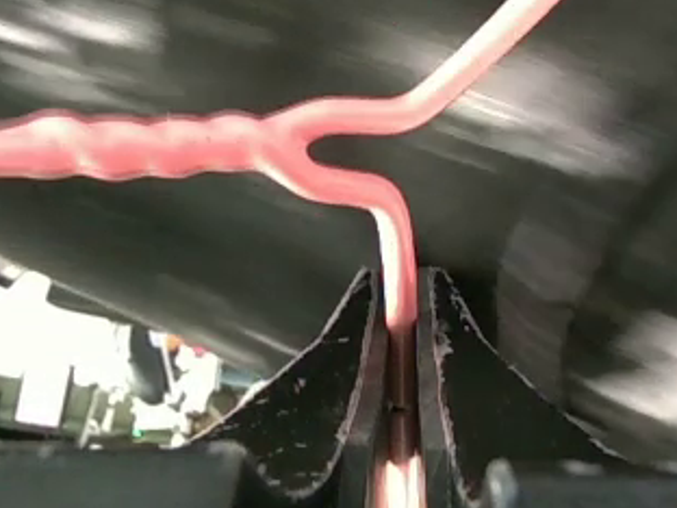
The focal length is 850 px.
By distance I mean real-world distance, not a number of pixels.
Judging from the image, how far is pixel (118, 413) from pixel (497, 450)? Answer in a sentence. Measured in 3D, the distance from pixel (118, 413) to pixel (497, 450) is 367.3cm.
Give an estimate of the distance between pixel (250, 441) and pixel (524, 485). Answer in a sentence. Between pixel (250, 441) and pixel (524, 485), the distance is 4.9cm.
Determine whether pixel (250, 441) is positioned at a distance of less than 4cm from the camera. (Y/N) N
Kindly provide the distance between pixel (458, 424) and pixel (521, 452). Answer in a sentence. The Euclidean distance from pixel (458, 424) to pixel (521, 452) measures 0.8cm.
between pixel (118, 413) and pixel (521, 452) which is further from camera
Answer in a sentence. Of the pair pixel (118, 413) and pixel (521, 452), the one farther out is pixel (118, 413).
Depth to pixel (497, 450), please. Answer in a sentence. Pixel (497, 450) has a depth from the camera of 7.6cm.
